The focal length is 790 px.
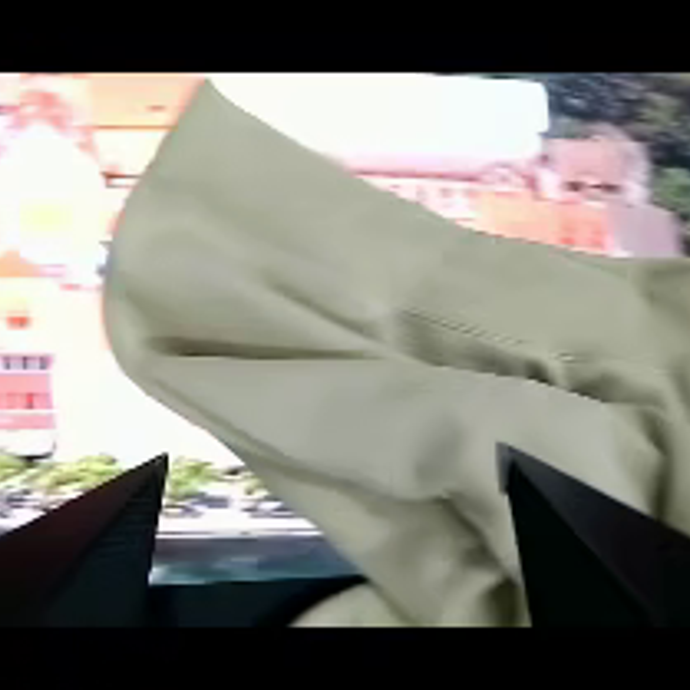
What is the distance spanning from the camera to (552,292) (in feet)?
1.32

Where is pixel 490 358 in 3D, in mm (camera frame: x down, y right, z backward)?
(6, 70, -384)

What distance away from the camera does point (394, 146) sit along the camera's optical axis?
1.333 ft

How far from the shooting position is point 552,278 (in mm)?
404

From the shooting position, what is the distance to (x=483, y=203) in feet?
1.35

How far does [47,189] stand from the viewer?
364 mm

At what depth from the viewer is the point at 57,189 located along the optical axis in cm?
36.5

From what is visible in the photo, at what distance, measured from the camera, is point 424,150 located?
410mm

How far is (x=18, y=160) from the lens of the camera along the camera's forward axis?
363 millimetres

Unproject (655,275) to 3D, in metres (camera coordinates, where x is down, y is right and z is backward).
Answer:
(-0.036, 0.160, -0.417)

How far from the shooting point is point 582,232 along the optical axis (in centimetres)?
42.3

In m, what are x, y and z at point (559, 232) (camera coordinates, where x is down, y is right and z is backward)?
(-0.059, 0.112, -0.420)
